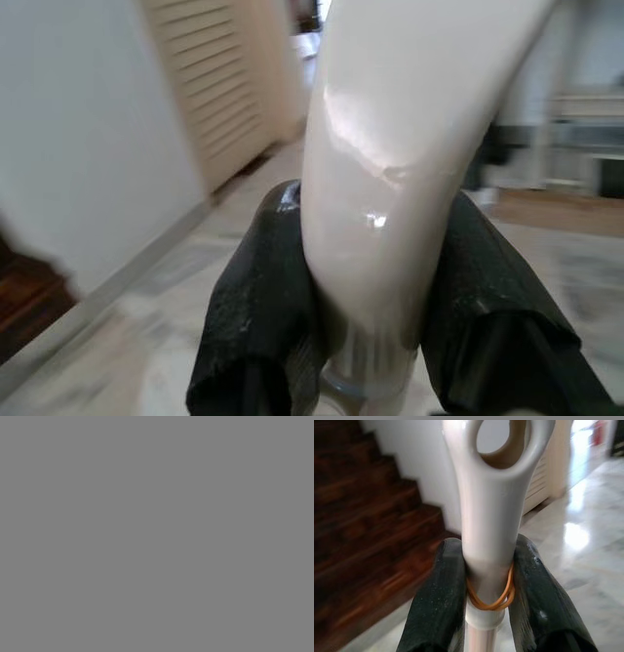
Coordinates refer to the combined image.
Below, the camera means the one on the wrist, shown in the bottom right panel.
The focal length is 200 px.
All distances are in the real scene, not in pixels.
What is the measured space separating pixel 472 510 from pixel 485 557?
1.9 centimetres

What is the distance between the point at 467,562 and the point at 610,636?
1020 millimetres

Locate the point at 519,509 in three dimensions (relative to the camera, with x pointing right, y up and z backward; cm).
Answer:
(1.6, 0.9, -6.7)

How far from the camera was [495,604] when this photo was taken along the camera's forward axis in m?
0.077

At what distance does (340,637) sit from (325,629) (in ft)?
0.257

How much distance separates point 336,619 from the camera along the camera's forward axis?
2.851ft

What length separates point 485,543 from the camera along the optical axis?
0.225ft

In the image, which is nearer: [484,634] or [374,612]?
[484,634]

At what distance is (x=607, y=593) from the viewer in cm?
92.9

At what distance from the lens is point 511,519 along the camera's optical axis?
66mm

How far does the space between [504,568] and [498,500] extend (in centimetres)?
2.8

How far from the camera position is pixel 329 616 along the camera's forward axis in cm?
88.7

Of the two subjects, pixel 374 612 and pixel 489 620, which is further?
pixel 374 612

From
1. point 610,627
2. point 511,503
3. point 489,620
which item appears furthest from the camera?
point 610,627

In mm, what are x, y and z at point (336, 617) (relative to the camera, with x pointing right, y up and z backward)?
(-596, -369, -877)

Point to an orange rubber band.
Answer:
(493, 607)

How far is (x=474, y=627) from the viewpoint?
0.342ft

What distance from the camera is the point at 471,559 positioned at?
0.075 meters
